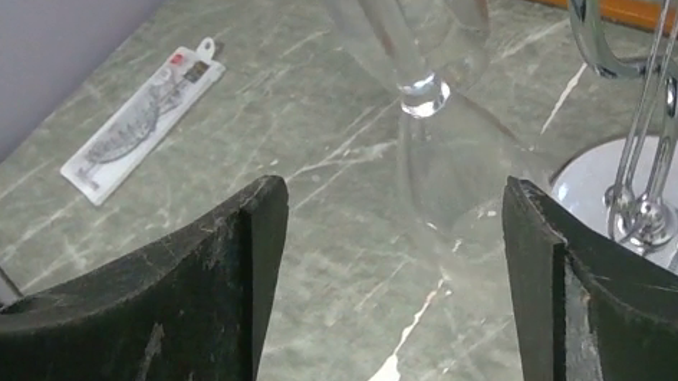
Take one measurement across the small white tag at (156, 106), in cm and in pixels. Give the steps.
Actual span ≈ 19.1 cm
Endpoints: (79, 188), (216, 45)
Span in the image = √((216 − 79)² + (188 − 45)²) = 198 px
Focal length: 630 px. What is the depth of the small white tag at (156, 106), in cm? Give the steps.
Depth = focal length × actual span ÷ span in the image = 630 × 19.1 ÷ 198 = 60.8 cm
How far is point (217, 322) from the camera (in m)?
0.098
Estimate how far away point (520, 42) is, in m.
0.526
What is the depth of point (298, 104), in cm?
56.6
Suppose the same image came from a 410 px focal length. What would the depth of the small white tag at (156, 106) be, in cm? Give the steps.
Depth = focal length × actual span ÷ span in the image = 410 × 19.1 ÷ 198 = 39.6 cm
